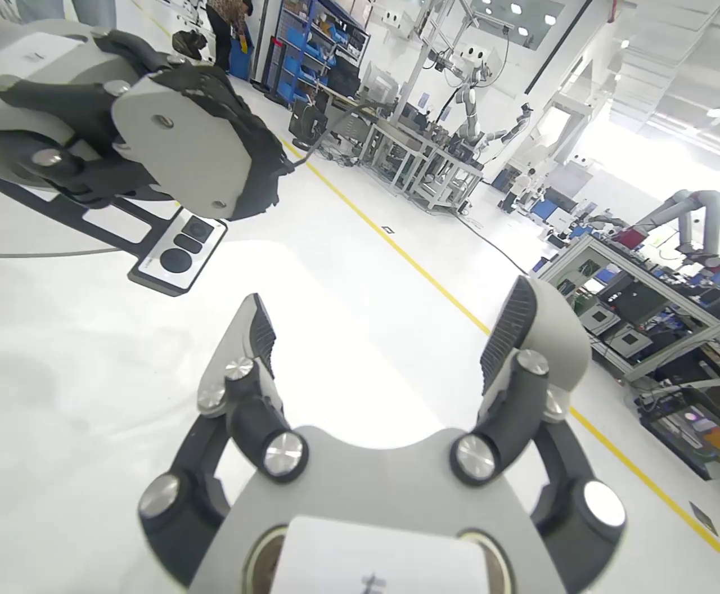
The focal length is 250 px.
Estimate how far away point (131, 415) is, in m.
0.240
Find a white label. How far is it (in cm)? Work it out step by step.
Location: (326, 556)
Opposite edges: (280, 555), (483, 555)
Apparent size = 483 - 280 = 203 px
True size ≈ 3.5 cm
Distance = focal length · true size / apparent size = 250 · 3.5 / 203 = 4.3 cm
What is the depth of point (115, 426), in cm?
22.9
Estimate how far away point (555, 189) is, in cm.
565.8
